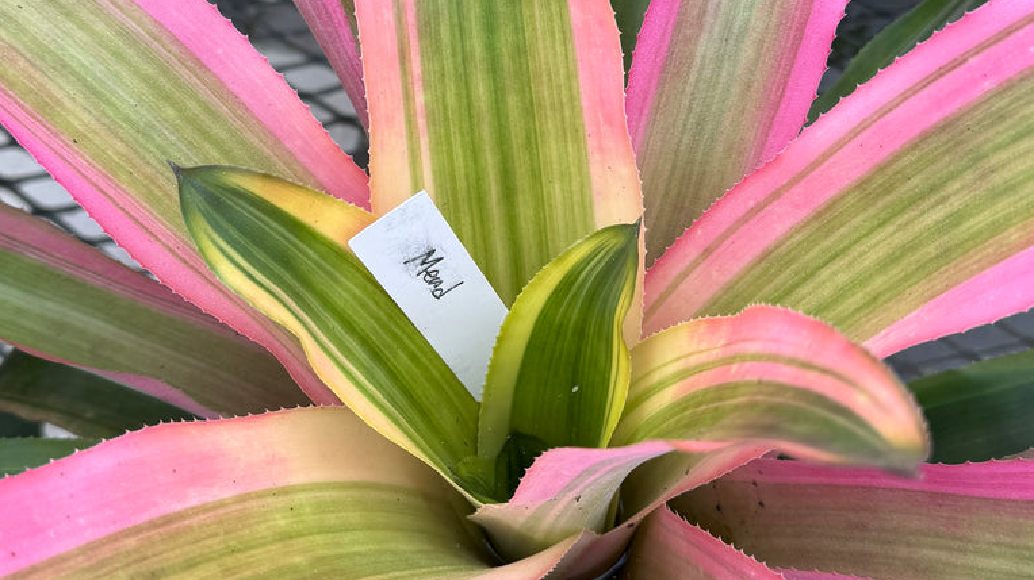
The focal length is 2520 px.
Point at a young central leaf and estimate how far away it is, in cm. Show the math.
Position in the image: (330, 307)
Edge pixels: (203, 168), (466, 457)
Size in the image = √((466 - 203)² + (457 - 168)²) = 391 px
Physical size ≈ 10.7 cm
Distance = focal length × physical size / size in the image = 2520 × 10.7 / 391 = 69.0 cm
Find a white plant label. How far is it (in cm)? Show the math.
Position in the image: (436, 285)
Edge pixels: (387, 210), (487, 372)
Size in the image = √((487 - 387)² + (372 - 210)²) = 190 px
Physical size ≈ 5.3 cm
Distance = focal length × physical size / size in the image = 2520 × 5.3 / 190 = 70.3 cm
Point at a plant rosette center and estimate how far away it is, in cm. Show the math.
Position in the image: (543, 376)
Edge pixels: (191, 234), (906, 472)
Size in the image = √((906 - 191)² + (472 - 234)²) = 754 px
Physical size ≈ 20.5 cm
Distance = focal length × physical size / size in the image = 2520 × 20.5 / 754 = 68.5 cm
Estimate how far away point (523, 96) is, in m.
0.734
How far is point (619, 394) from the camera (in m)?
0.696
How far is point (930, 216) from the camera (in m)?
0.698
